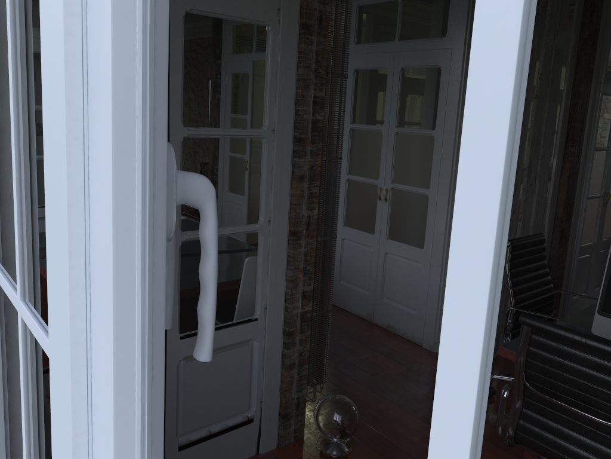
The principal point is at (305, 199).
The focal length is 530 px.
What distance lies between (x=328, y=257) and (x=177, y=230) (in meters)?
0.83

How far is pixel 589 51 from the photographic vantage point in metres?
3.94

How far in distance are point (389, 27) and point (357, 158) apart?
1058 millimetres

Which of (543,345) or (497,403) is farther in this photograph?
(497,403)

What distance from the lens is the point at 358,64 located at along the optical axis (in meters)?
4.32

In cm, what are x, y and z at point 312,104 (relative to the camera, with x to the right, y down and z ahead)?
(3, -44, 247)

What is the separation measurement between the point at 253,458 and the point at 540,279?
2.01 metres

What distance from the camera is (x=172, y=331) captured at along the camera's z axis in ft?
7.30

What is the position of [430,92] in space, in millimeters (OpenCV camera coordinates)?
(901, -769, 3806)

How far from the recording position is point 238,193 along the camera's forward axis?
7.68 ft

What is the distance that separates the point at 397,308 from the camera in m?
4.16

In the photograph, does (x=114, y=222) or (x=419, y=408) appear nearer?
(x=114, y=222)

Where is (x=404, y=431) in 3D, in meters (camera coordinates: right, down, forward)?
(0.55, 1.27, 2.91)

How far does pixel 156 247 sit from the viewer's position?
40cm

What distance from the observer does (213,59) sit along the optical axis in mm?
2154

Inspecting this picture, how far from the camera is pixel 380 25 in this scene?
4.13 m

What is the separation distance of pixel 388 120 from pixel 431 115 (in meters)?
0.39

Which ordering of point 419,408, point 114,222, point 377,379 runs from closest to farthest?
point 114,222
point 419,408
point 377,379

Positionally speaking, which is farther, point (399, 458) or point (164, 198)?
point (399, 458)

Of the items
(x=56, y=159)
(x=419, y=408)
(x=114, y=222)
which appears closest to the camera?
(x=114, y=222)

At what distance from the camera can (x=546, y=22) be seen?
11.8ft

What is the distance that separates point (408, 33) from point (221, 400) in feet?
9.37

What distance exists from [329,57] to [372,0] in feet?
6.40
